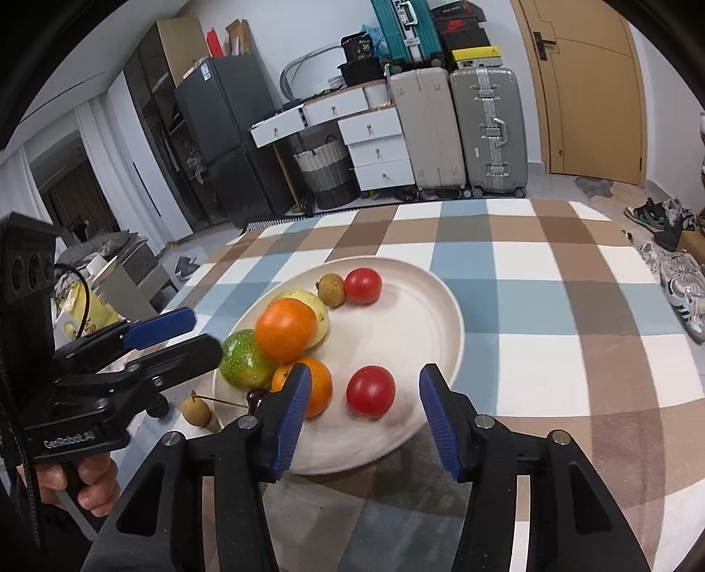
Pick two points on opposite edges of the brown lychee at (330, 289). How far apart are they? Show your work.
Real size ≈ 3.3 cm
Edge pixels: (328, 273), (333, 308)
Size in the image = √((333 − 328)² + (308 − 273)²) = 35 px
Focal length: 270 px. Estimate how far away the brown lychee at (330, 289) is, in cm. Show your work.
Distance = focal length × real size / size in the image = 270 × 3.3 / 35 = 25.5 cm
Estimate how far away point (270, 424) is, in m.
0.08
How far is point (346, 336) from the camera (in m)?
0.24
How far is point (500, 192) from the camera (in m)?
1.35
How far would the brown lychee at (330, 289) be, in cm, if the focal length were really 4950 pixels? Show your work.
Distance = focal length × real size / size in the image = 4950 × 3.3 / 35 = 466.7 cm
